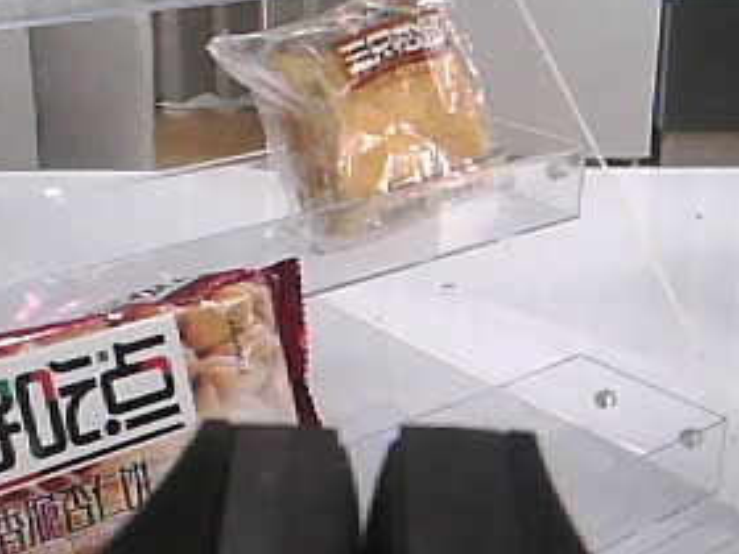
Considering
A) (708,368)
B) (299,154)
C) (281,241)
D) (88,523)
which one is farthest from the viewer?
(708,368)

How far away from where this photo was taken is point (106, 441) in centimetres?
35.9

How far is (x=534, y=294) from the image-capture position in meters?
0.718

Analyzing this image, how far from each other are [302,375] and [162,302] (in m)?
0.055

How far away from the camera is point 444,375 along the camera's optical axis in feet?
2.047

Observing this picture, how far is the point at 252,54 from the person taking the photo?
1.650 ft

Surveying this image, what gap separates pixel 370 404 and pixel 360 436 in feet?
0.146

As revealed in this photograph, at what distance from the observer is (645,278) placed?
738mm

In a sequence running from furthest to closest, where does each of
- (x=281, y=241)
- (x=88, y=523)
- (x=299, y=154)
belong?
(x=299, y=154), (x=281, y=241), (x=88, y=523)

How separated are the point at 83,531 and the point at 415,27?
0.235 m

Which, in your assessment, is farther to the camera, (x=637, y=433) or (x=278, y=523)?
(x=637, y=433)

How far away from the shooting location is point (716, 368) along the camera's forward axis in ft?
2.058

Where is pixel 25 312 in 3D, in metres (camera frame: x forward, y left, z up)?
(0.379, 0.100, -0.010)

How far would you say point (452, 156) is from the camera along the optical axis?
0.504m

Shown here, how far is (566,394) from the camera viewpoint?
0.601 metres

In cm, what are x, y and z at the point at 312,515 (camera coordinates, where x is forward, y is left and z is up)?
(10.1, 0.4, -1.8)

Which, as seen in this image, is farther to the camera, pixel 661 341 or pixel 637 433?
pixel 661 341

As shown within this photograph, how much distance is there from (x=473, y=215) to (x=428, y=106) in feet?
0.150

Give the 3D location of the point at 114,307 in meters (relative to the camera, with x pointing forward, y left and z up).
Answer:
(0.378, 0.074, -0.009)

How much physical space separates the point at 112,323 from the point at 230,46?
0.588 feet

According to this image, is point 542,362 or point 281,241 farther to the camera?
point 542,362

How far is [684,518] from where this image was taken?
502mm

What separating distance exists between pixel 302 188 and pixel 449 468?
395 mm
